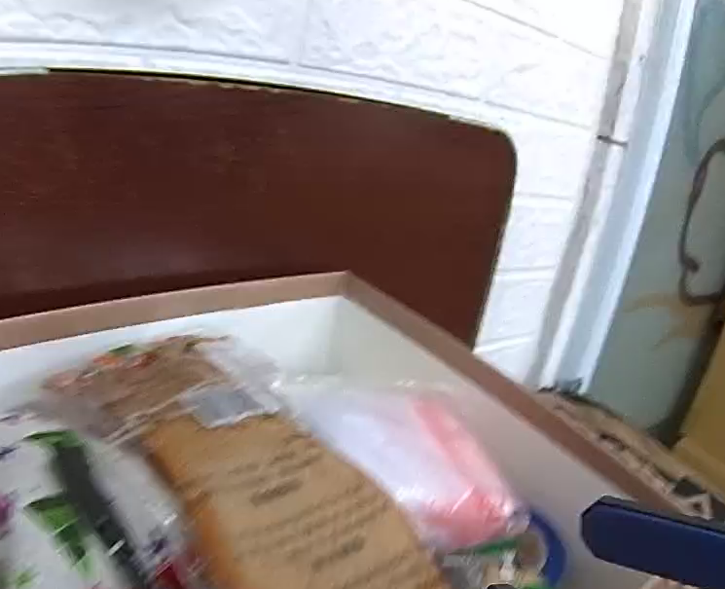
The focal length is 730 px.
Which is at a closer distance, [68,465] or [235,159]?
[68,465]

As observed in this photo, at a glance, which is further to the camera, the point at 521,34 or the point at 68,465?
the point at 521,34

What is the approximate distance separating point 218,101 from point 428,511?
0.225 meters

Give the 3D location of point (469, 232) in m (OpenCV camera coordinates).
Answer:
(0.079, -0.047, 0.535)

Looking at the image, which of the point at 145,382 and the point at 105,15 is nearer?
the point at 145,382

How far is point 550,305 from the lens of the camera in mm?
761

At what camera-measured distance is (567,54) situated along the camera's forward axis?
0.628m

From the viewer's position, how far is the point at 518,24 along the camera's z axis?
0.564 metres

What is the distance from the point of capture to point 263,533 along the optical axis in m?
0.240

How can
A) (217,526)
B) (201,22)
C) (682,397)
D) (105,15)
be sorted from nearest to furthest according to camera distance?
1. (217,526)
2. (105,15)
3. (201,22)
4. (682,397)

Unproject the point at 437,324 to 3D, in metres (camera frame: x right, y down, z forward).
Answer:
(0.057, 0.022, 0.548)

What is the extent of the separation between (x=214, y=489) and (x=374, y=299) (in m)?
0.199

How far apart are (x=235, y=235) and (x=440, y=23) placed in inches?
9.24

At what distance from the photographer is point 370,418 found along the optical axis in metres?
0.349

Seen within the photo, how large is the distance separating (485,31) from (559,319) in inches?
13.37

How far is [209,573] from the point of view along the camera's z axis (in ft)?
0.741

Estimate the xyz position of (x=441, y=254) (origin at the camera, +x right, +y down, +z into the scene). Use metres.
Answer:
(0.057, -0.029, 0.522)

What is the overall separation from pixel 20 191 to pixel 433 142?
0.269 m

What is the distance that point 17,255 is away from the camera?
0.315 metres

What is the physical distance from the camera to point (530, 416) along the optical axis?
0.361 meters

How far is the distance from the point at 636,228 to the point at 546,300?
136 mm

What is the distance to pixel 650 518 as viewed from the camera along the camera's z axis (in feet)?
0.583

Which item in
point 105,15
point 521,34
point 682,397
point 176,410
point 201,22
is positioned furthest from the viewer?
point 682,397
